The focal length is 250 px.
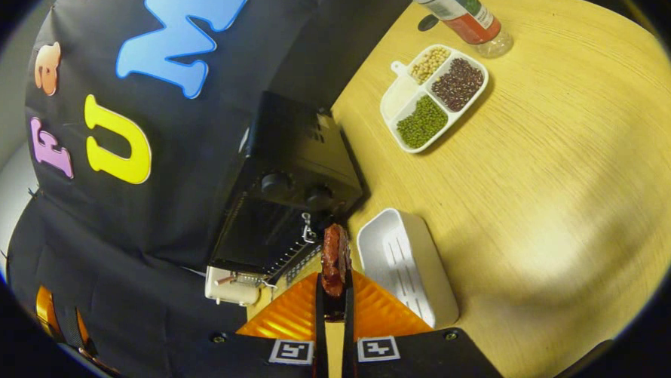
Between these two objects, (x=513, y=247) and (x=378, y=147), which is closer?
(x=513, y=247)

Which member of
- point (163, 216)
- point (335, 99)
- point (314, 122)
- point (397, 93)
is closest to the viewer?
point (397, 93)

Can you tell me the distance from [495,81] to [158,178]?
2.906 feet

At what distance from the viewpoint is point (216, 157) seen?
0.629m

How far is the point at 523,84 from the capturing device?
0.173m

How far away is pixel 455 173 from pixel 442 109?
9.1 centimetres

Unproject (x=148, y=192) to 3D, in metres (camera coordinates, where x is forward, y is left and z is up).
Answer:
(0.663, 0.657, -0.027)

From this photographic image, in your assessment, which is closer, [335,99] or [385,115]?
[385,115]

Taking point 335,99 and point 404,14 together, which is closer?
point 404,14

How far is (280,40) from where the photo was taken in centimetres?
43.7

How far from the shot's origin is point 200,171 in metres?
0.653

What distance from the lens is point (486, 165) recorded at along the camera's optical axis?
0.207 meters

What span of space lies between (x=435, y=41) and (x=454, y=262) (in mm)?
368

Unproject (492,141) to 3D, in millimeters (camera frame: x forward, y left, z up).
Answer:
(205, -161, 52)

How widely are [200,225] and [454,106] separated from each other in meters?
0.897

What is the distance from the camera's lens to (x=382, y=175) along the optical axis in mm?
351

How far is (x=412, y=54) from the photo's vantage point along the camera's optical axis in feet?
1.143

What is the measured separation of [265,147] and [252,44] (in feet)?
1.169

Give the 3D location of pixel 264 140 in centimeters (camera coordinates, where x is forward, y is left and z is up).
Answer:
(30.0, 9.3, 7.1)

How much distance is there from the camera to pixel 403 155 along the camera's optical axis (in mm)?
322

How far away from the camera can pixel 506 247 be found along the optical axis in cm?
16.7

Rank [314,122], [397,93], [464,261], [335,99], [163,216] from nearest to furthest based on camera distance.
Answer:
[464,261], [397,93], [314,122], [335,99], [163,216]

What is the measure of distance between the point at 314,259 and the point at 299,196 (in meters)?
0.174
